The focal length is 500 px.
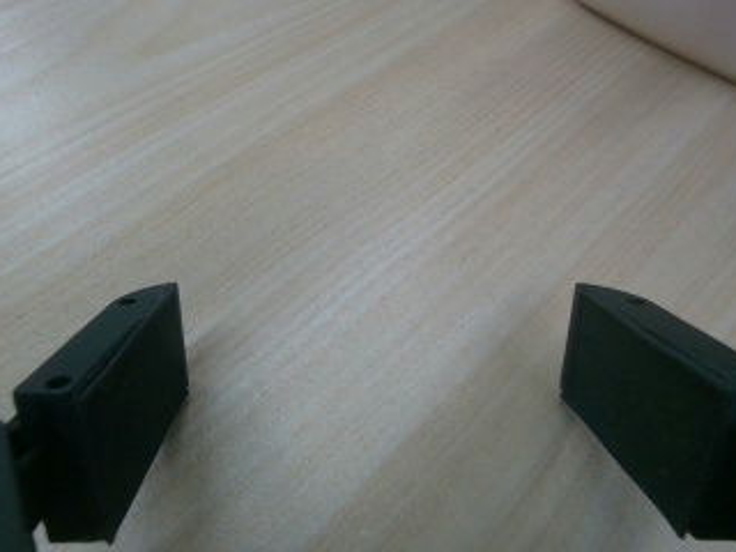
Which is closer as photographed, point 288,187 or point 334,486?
point 334,486

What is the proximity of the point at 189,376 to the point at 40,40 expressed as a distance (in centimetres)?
12.4

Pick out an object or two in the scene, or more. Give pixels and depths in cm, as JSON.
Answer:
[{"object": "white bin", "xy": [723, 40], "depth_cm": 16.2}]

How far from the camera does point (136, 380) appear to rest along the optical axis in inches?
2.71

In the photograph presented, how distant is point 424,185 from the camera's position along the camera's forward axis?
5.44 inches

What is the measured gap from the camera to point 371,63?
0.159 meters

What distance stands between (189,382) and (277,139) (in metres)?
0.073

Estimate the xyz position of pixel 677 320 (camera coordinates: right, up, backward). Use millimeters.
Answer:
(49, -7, -82)

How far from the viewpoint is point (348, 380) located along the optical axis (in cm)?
10.9

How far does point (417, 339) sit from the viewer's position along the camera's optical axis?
4.56 inches

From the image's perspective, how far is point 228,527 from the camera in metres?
0.093

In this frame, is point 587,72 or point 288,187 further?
point 587,72

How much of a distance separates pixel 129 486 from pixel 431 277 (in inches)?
3.17

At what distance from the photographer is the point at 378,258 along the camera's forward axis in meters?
0.125

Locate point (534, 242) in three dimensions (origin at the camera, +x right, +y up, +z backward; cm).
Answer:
(4.3, 0.9, -13.3)

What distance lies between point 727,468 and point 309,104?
12.9cm

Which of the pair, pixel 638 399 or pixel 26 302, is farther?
pixel 26 302

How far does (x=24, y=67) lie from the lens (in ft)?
0.471
